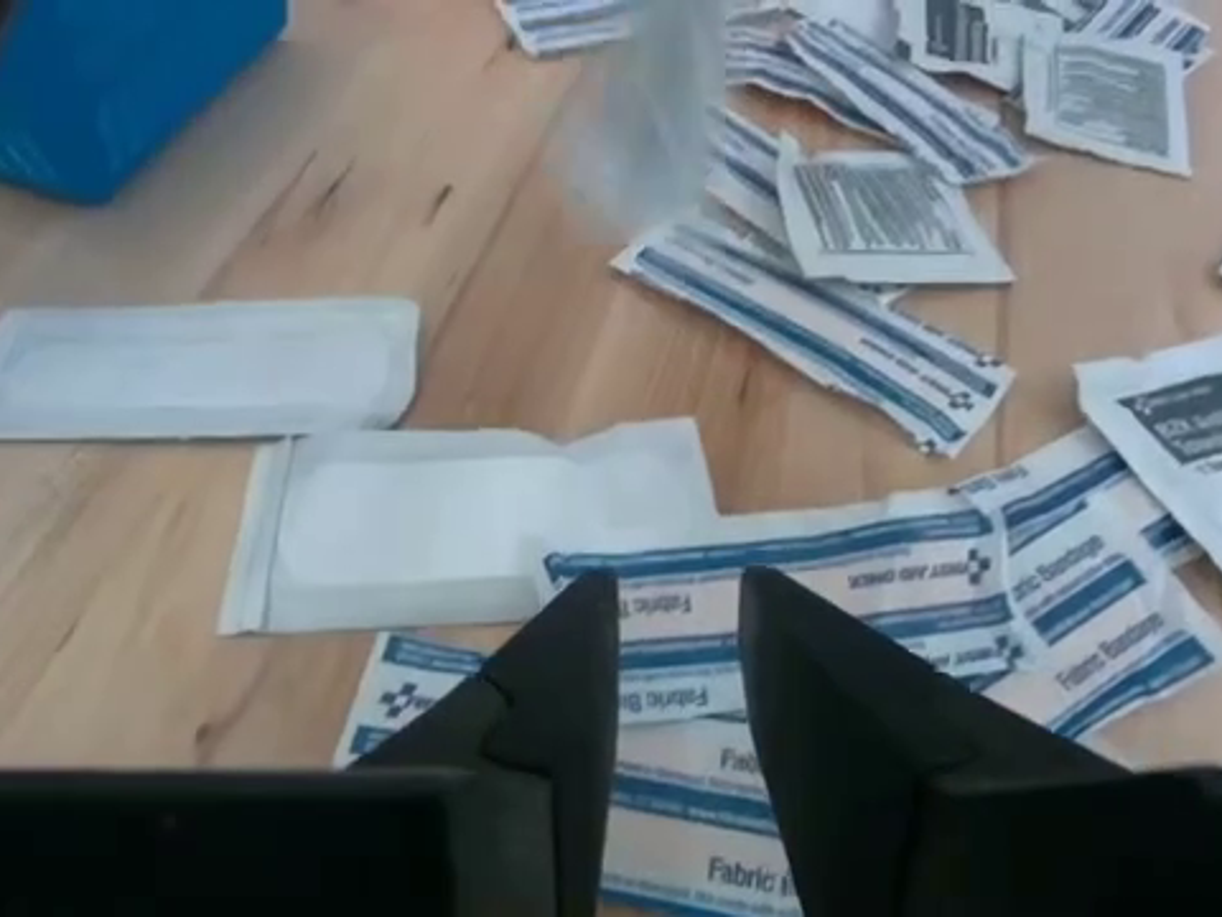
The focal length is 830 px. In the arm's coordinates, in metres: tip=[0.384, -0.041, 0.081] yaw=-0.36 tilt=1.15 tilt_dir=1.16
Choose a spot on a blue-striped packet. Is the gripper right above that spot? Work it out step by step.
Blue-striped packet: pixel (866, 352)
Going straight down, the gripper lands at: (646, 737)
Gap right in the picture ~ 0.050 m
Gap up in the picture ~ 0.085 m
Picture right, in the arm's axes = (cos(yaw), sin(yaw)) = (cos(-0.36), sin(-0.36)) = (0.936, -0.352)
Picture up, in the arm's axes = (-sin(yaw), cos(yaw)) = (0.352, 0.936)
Move = gap right * picture right + gap up * picture up = 0.050 * (0.936, -0.352) + 0.085 * (0.352, 0.936) = (0.077, 0.062) m
New position = tip + move = (0.384, -0.041) + (0.077, 0.062) = (0.461, 0.021) m
Length of the move = sqrt(0.077**2 + 0.062**2) = 0.099 m
Lined up (within 0.02 m)? 0.099 >= 0.02, so no
